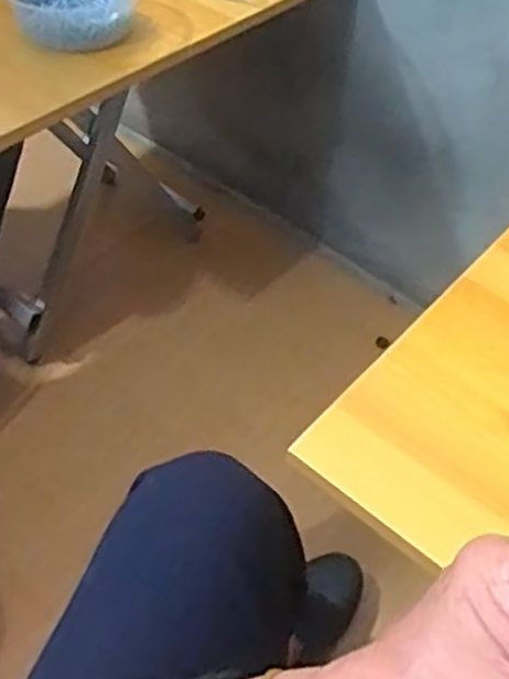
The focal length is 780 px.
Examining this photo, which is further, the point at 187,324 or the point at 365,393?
the point at 187,324

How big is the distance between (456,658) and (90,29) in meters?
0.677

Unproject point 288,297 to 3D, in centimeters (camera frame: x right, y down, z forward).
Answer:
(5.1, -6.4, 117.2)

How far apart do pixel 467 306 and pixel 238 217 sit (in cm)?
84.2

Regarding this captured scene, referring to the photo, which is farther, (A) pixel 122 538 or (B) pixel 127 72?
(B) pixel 127 72

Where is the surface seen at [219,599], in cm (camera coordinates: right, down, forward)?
(-2.1, 15.9, 50.3)

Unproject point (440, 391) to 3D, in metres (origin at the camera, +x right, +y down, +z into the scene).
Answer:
(0.117, 0.032, 0.490)

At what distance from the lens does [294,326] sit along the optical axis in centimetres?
112.1

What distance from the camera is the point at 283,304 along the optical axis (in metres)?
1.156

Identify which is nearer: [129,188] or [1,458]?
[1,458]

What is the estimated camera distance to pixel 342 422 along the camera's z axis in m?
0.472

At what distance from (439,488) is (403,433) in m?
0.038

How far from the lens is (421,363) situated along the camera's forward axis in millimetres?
502

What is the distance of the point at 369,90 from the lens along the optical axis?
1008mm

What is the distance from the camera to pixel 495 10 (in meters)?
0.815

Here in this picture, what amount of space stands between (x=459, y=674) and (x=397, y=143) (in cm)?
89.2

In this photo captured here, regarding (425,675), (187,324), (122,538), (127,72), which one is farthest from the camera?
(187,324)

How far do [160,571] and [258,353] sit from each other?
0.627 metres

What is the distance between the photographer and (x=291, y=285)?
120.5cm

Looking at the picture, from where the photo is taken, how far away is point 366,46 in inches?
37.94

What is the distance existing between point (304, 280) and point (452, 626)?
100.9 cm

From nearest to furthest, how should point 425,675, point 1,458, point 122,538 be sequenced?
point 425,675 < point 122,538 < point 1,458

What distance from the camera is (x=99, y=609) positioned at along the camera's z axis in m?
0.466
